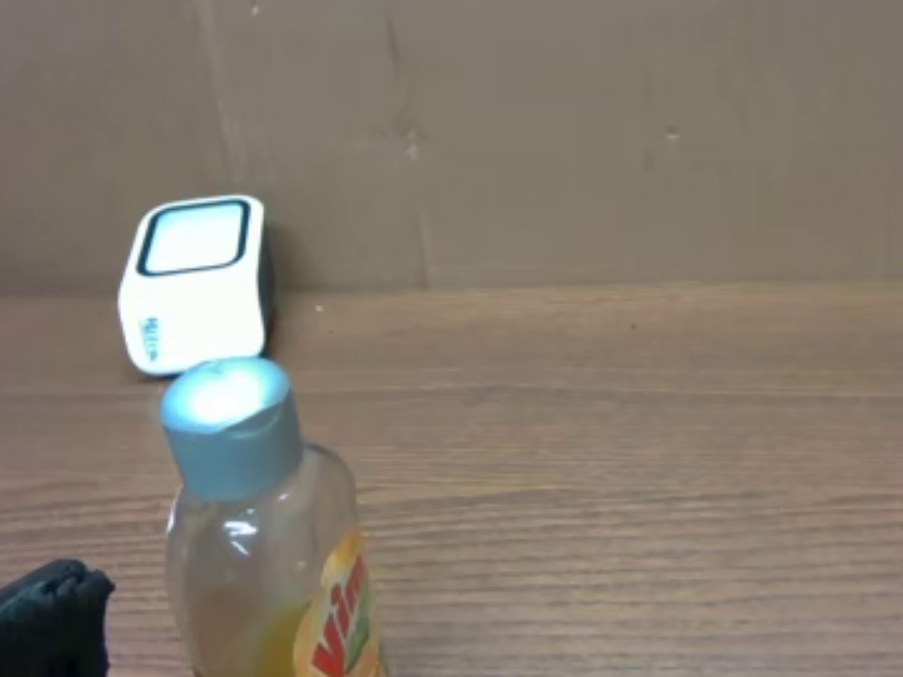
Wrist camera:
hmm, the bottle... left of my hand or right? left
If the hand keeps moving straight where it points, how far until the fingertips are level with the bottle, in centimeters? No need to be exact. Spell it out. eight centimetres
